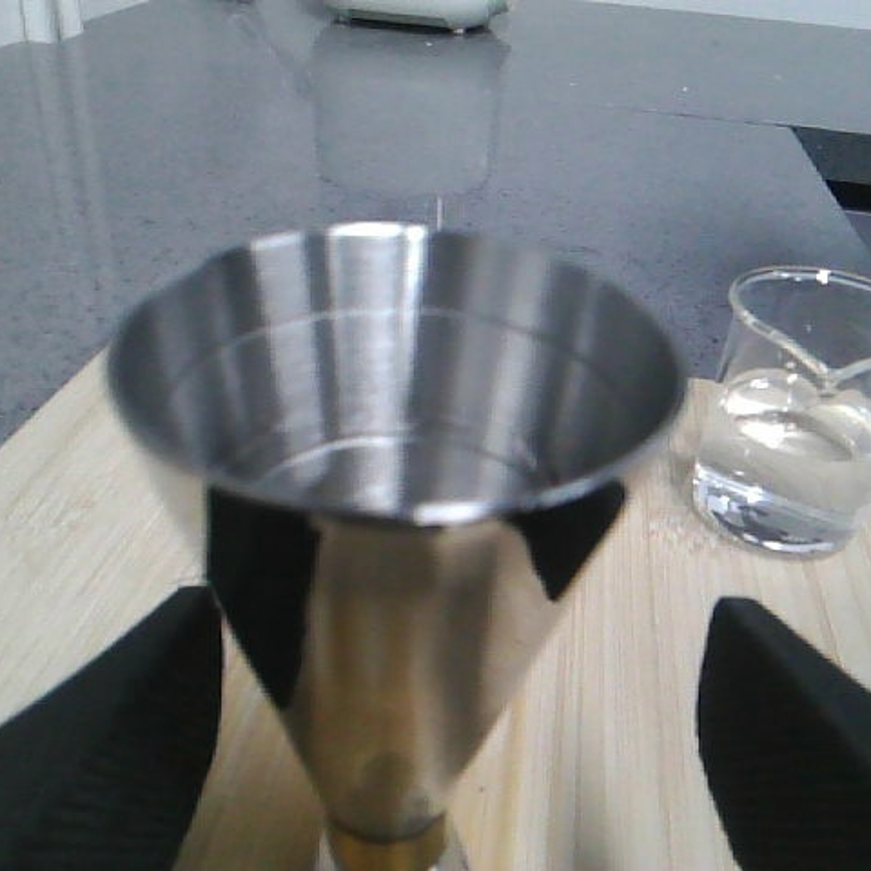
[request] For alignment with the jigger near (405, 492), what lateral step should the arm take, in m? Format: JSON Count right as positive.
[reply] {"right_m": -0.007}
